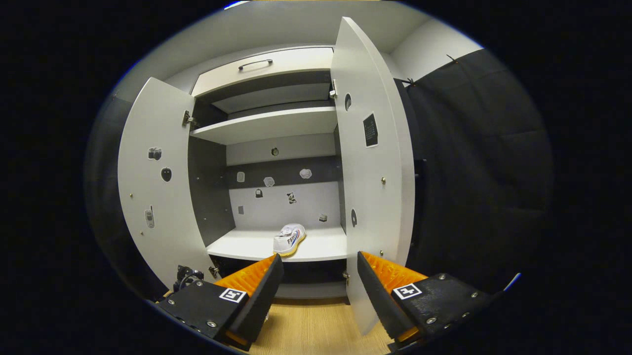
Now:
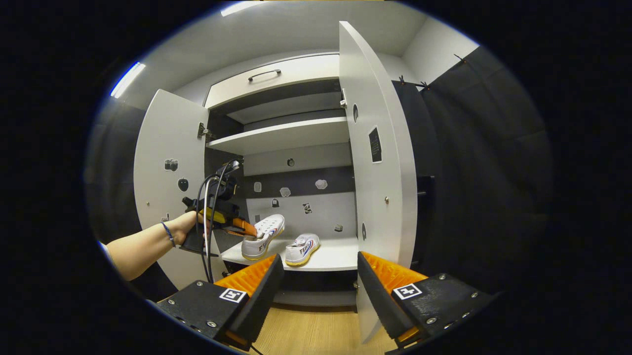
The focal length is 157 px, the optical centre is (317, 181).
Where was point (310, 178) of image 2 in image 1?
[294, 168]
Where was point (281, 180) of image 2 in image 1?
[264, 170]
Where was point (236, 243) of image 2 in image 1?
[221, 235]
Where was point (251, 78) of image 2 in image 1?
[241, 66]
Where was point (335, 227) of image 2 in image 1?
[319, 217]
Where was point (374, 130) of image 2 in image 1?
[370, 116]
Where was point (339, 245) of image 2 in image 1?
[325, 235]
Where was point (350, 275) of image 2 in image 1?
[338, 265]
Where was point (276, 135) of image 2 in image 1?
[262, 124]
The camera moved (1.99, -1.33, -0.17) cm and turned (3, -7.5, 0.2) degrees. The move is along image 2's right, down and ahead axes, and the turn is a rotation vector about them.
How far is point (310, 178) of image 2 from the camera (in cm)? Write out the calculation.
Match in image 1: (294, 168)
Lens distortion: small
Without the rotation = (294, 168) rotated by (-3, 7.5, -0.2) degrees = (315, 176)
Shift in x = 315 - 310 = 5 px, too small to triangulate
Estimated depth ≈ 68.5 cm
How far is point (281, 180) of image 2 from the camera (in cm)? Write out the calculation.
Match in image 1: (264, 170)
Lens distortion: small
Without the rotation = (264, 170) rotated by (-3, 7.5, -0.2) degrees = (286, 179)
Shift in x = 286 - 281 = 5 px, too small to triangulate
Estimated depth ≈ 69.9 cm
